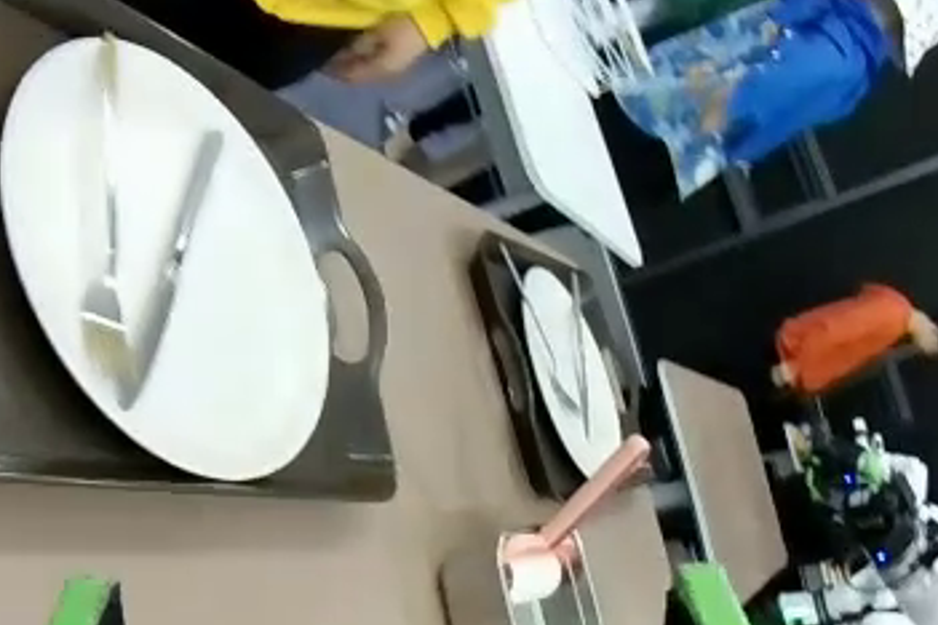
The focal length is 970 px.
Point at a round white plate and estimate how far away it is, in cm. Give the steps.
Pixel: (228, 407)
Endpoints: (57, 48), (268, 470)
Span in the image = sqrt((268 - 57)^2 + (470 - 48)^2) = 472 px
Real span: about 25.2 cm
Depth = focal length * real span / span in the image = 970 * 25.2 / 472 = 51.8 cm
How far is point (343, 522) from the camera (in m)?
0.606
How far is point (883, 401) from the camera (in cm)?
387.0
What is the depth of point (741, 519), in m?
2.408
